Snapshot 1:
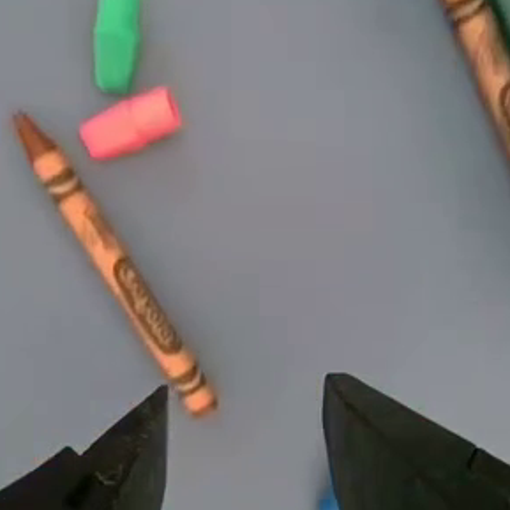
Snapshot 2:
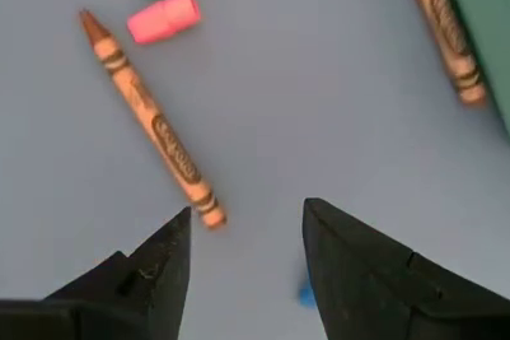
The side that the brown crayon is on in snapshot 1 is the left.
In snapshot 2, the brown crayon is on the left.
